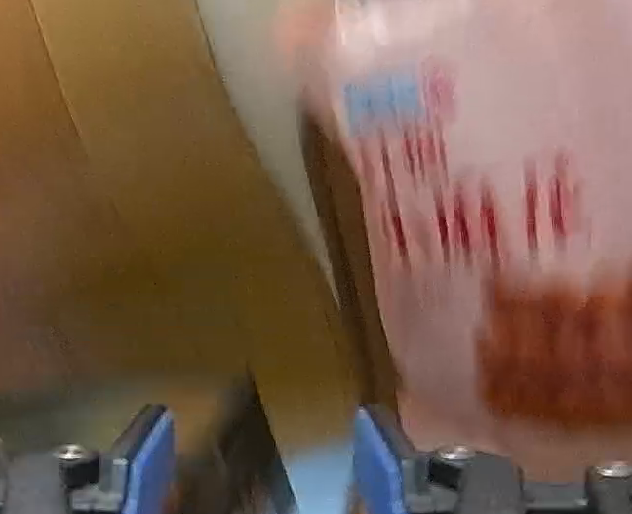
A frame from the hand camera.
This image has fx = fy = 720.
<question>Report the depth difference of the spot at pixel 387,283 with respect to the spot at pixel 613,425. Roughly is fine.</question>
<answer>approximately 0.05 m</answer>
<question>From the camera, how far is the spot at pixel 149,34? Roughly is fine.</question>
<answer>approximately 0.35 m</answer>
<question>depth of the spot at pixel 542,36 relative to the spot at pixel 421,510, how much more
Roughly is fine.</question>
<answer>approximately 0.19 m</answer>
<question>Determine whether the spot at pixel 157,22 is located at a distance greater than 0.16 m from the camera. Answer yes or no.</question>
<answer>yes</answer>
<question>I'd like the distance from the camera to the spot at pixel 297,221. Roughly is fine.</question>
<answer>approximately 0.40 m</answer>
